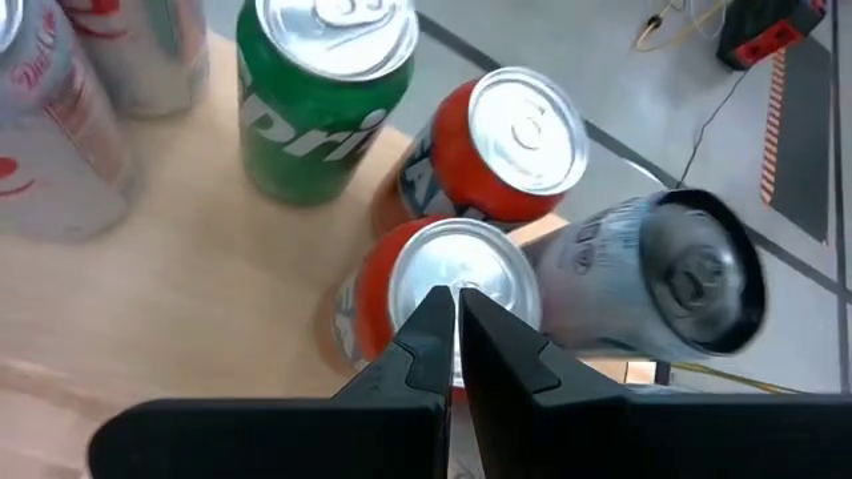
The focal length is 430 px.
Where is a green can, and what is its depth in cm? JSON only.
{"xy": [321, 85], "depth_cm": 14.4}
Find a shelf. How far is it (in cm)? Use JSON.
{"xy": [201, 306], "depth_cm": 21.8}
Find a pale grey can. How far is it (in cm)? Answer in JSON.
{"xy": [666, 272], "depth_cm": 12.9}
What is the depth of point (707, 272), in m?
0.13
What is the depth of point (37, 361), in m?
0.19
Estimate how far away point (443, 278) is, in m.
0.14
